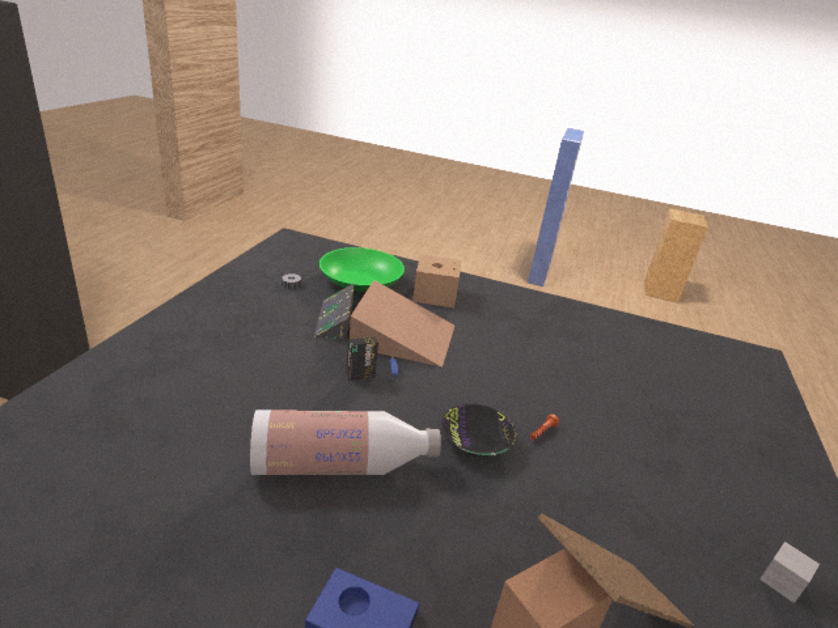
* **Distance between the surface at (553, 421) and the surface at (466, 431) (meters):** 0.110
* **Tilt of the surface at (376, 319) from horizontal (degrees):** 20
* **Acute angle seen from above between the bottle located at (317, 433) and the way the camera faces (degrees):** 80
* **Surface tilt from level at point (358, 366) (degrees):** 90
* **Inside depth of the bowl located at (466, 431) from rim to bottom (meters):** 0.020
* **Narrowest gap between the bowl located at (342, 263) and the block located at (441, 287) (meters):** 0.024
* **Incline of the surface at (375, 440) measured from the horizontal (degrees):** 42
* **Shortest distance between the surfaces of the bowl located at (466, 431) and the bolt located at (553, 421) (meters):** 0.026
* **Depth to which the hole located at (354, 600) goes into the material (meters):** 0.010
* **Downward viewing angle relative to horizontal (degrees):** 30
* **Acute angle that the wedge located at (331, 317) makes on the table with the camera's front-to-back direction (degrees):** 5
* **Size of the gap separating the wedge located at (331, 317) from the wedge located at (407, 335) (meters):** 0.009
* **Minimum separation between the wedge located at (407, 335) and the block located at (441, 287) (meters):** 0.048
